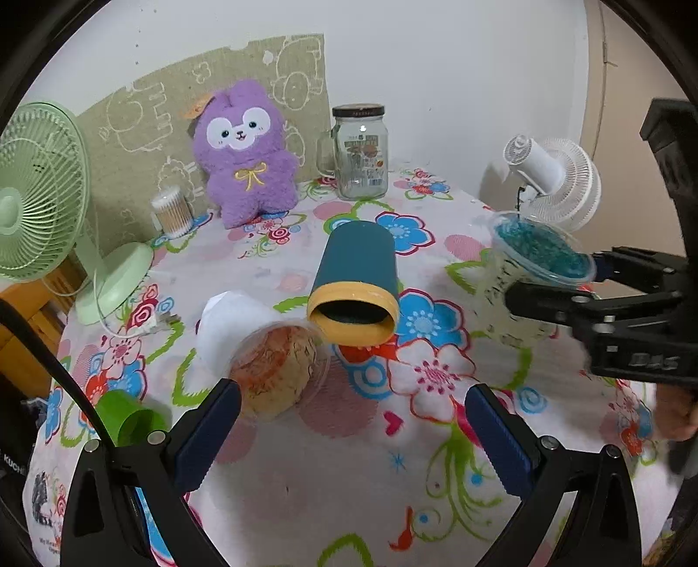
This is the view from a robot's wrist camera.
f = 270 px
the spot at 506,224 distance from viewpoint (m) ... 0.150
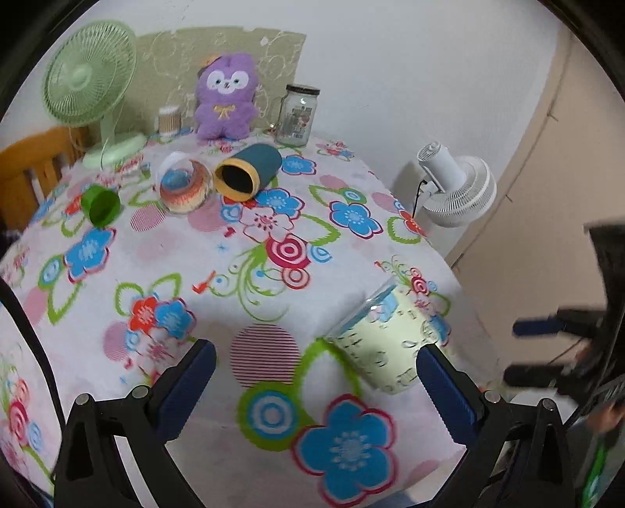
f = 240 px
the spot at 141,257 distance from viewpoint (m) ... 0.213
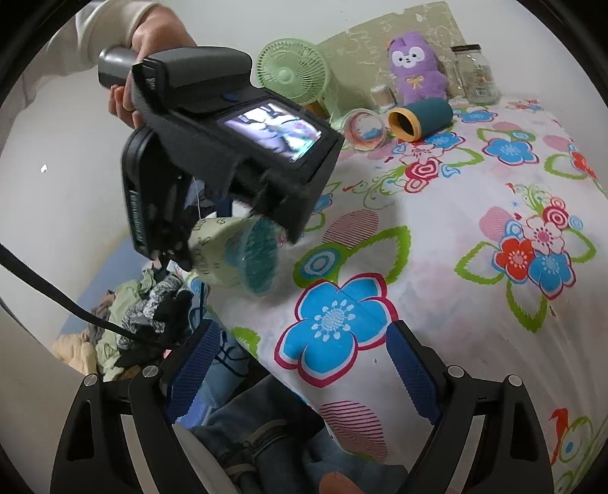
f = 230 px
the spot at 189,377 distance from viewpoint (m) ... 0.075
